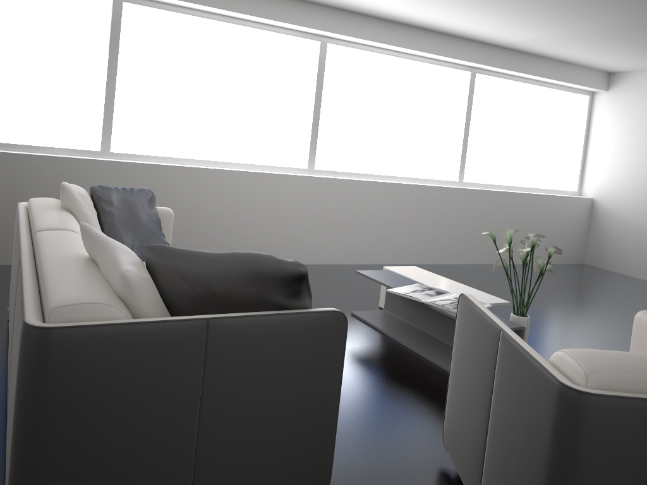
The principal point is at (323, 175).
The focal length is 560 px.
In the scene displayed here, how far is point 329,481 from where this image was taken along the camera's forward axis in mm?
1787

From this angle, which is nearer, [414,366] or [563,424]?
[563,424]

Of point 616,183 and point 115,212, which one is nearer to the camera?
point 115,212

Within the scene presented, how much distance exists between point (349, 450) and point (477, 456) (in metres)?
0.56

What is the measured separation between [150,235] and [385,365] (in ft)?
5.19

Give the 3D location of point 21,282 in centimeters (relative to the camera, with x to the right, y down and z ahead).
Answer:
(-91, 32, 167)

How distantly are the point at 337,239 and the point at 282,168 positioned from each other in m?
0.90

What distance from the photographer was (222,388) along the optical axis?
61.7 inches

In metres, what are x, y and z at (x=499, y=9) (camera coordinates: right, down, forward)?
(1.51, -1.43, 4.78)

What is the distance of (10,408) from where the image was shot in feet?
5.26

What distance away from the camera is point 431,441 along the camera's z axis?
2.29 meters

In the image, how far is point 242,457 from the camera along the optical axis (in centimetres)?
162

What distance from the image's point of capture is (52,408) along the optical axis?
53.3 inches

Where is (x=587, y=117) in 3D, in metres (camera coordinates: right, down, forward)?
(3.50, -0.77, 7.37)

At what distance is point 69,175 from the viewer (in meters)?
4.44

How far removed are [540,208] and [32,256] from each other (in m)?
6.08

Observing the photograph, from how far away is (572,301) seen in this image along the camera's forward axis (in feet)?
16.7

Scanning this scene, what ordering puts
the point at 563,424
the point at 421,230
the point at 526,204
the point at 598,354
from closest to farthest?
1. the point at 563,424
2. the point at 598,354
3. the point at 421,230
4. the point at 526,204

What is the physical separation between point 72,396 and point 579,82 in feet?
22.8

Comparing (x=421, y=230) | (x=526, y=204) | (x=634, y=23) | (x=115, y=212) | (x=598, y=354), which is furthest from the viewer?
(x=526, y=204)

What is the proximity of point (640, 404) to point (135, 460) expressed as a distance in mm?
1261

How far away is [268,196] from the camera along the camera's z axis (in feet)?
17.1
